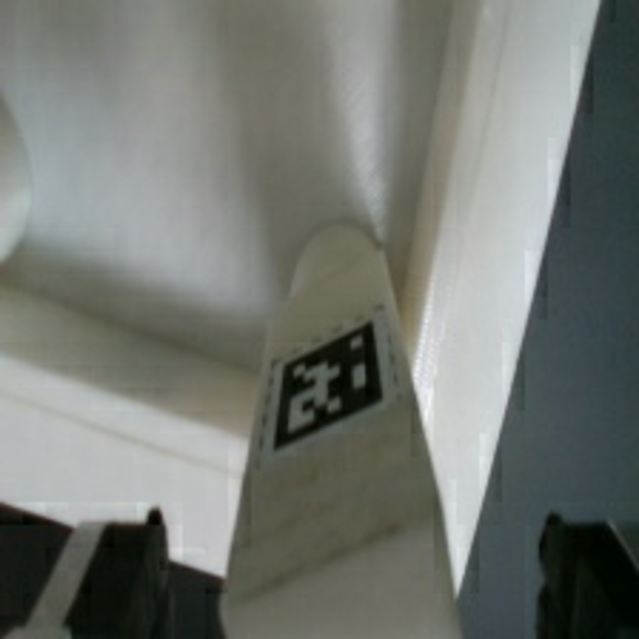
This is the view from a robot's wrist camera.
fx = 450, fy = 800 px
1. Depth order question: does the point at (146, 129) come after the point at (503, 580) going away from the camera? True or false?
false
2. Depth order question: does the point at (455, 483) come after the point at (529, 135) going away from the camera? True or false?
true
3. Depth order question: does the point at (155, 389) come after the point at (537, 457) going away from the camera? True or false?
false
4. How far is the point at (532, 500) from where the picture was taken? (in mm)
164
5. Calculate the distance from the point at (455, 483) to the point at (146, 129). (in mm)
107
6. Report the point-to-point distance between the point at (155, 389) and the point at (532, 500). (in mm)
131
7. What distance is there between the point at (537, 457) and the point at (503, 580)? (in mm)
31
